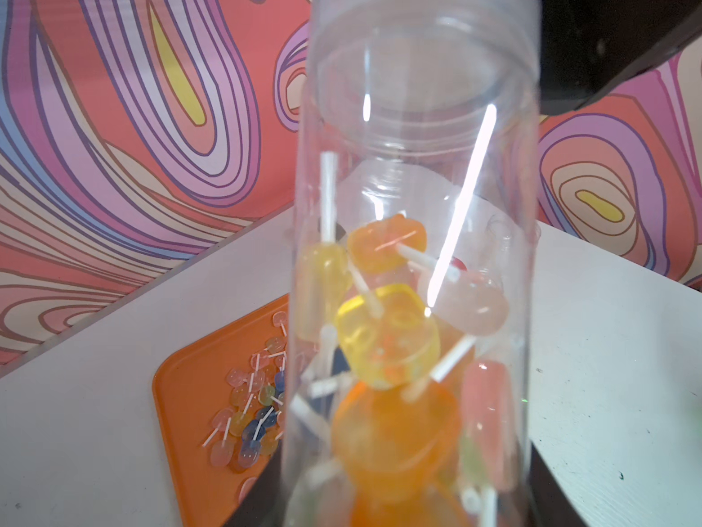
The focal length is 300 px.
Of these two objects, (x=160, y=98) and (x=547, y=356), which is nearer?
(x=547, y=356)

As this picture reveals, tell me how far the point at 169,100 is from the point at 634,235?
83.2 centimetres

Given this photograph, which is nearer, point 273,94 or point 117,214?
point 117,214

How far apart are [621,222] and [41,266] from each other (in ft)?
3.08

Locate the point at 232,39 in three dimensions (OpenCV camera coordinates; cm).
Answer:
(-17.7, -32.0, 48.0)

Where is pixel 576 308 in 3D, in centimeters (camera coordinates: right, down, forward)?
(36.0, 6.8, 44.4)

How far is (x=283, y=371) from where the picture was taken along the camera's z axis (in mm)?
390

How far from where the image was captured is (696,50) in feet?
1.23

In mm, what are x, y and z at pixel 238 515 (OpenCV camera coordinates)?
(-22, 47, 64)

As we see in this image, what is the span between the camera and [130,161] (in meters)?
0.46

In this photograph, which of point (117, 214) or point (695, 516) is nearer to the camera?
point (695, 516)

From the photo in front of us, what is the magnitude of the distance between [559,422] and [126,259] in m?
0.64

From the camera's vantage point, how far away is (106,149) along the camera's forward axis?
0.43 meters

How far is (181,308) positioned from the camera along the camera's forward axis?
476mm

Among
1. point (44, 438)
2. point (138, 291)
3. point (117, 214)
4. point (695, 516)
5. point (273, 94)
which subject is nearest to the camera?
point (695, 516)

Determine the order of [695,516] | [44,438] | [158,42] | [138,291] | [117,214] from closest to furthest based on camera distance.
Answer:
1. [695,516]
2. [44,438]
3. [158,42]
4. [117,214]
5. [138,291]

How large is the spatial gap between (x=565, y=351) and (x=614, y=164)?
35.5 centimetres

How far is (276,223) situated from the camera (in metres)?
0.60

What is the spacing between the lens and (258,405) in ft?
1.21

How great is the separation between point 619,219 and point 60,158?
888 mm

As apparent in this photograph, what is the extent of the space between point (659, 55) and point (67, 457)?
0.53 meters

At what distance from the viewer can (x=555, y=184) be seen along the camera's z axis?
59.3cm

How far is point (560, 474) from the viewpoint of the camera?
30.6 centimetres
